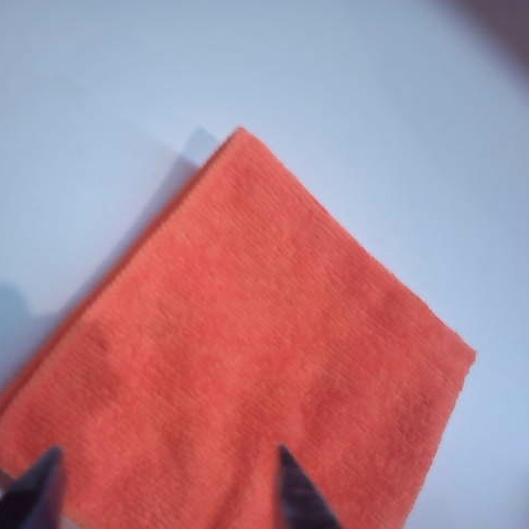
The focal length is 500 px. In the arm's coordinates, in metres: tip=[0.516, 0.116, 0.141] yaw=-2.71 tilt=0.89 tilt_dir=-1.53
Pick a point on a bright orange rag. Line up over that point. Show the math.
Bright orange rag: at (246, 333)
Going straight down, the gripper lands at: (80, 443)
Offset right in the image: about 0.059 m
Offset up in the image: about 0.041 m
Image right, in the arm's axes = (cos(yaw), sin(yaw)) = (cos(-2.71), sin(-2.71)) = (-0.908, -0.418)
Image up, in the arm's axes = (-sin(yaw), cos(yaw)) = (0.418, -0.908)
Move = offset right * image right + offset up * image up = 0.059 * (-0.908, -0.418) + 0.041 * (0.418, -0.908) = (-0.036, -0.062) m
New position = tip + move = (0.516, 0.116) + (-0.036, -0.062) = (0.480, 0.054) m
Distance to move = sqrt((-0.036)^2 + (-0.062)^2) = 0.072 m
Lined up before moving (within 0.02 m)? 0.072 >= 0.02, so no
